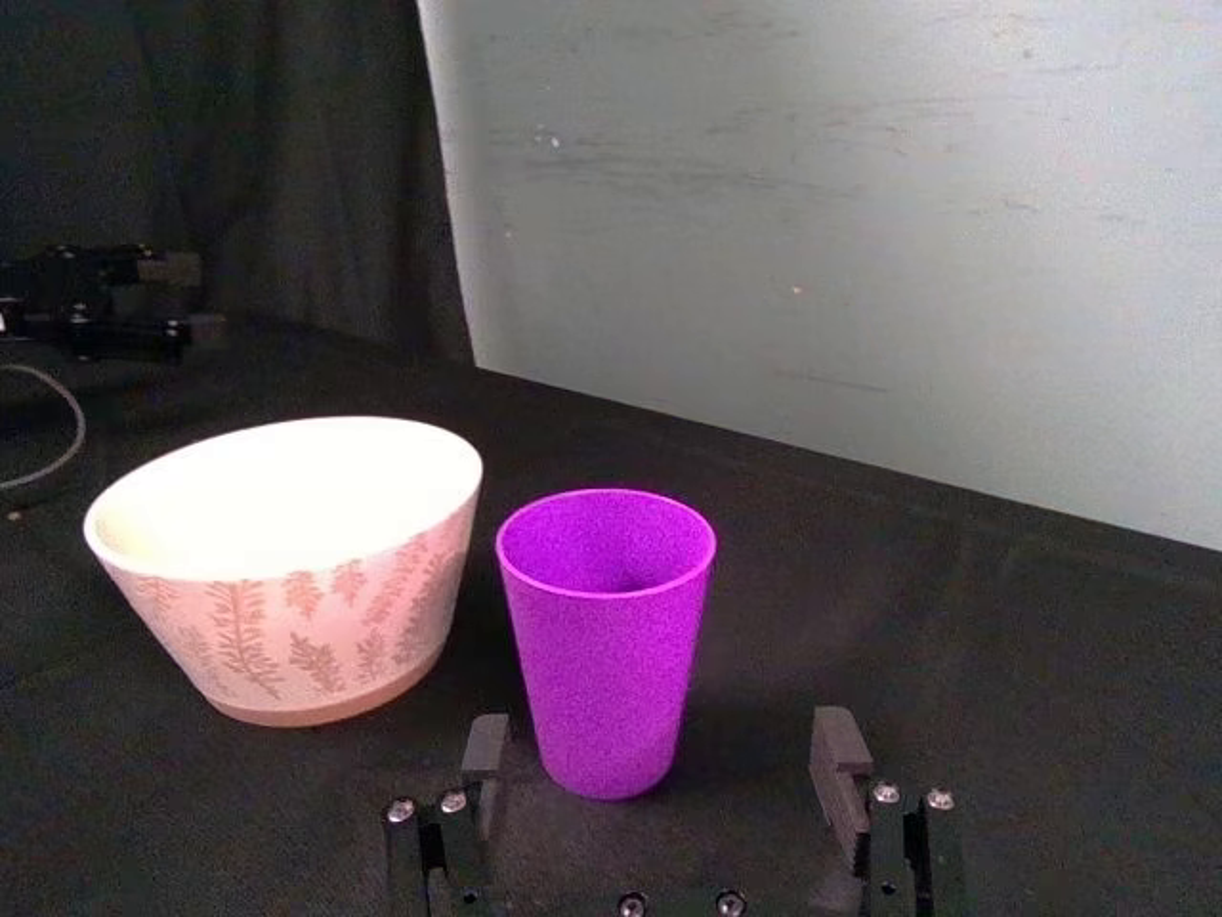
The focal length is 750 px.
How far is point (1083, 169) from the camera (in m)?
0.590
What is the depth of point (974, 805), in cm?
23.8
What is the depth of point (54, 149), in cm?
74.8
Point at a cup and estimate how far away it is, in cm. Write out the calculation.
Pixel: (604, 568)
Edges: (558, 781), (617, 489)
Apparent size = √((617 − 558)² + (781 − 489)²) = 298 px
True size ≈ 9.5 cm
Depth = focal length × true size / apparent size = 750 × 9.5 / 298 = 23.9 cm
